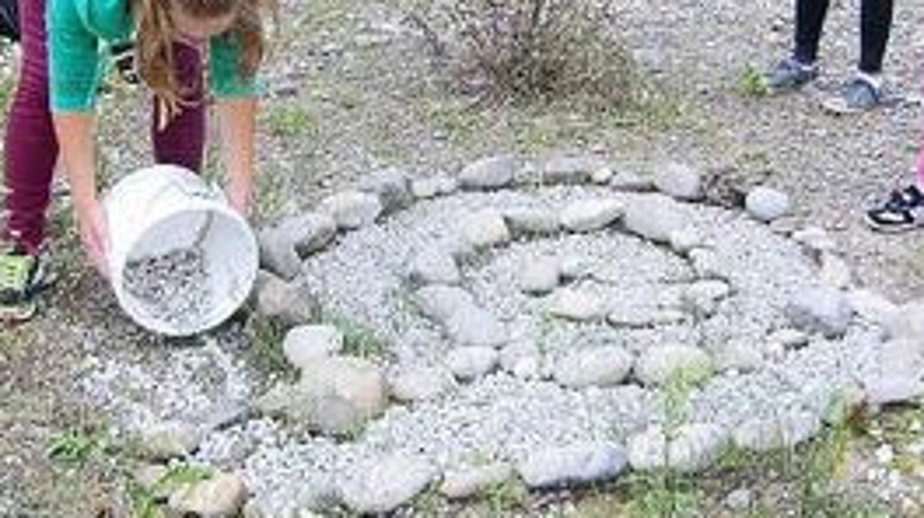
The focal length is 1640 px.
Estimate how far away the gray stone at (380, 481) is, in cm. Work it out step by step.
Edge pixels: (341, 505), (427, 462)
Actual span ~ 20.5 cm
Span in the image = sqrt((427 - 341)**2 + (505 - 462)**2) = 96 px
Distance from the camera = focal length * actual span / span in the image = 1640 * 20.5 / 96 = 350.2 cm
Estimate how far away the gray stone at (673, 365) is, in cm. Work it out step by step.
Edge pixels: (634, 367), (712, 362)
Actual span ~ 18.3 cm
Span in the image = sqrt((712 - 634)**2 + (367 - 362)**2) = 78 px
Distance from the camera = focal length * actual span / span in the image = 1640 * 18.3 / 78 = 384.8 cm
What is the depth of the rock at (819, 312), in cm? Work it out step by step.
Edge pixels: (785, 313), (854, 313)
Actual span ~ 17.0 cm
Span in the image = 854 - 785 = 69 px
Distance from the camera = focal length * actual span / span in the image = 1640 * 17.0 / 69 = 404.1 cm
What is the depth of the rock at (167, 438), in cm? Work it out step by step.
Edge pixels: (136, 448), (200, 431)
Actual span ~ 14.8 cm
Span in the image = sqrt((200 - 136)**2 + (448 - 431)**2) = 66 px
Distance from the camera = focal length * actual span / span in the image = 1640 * 14.8 / 66 = 367.8 cm
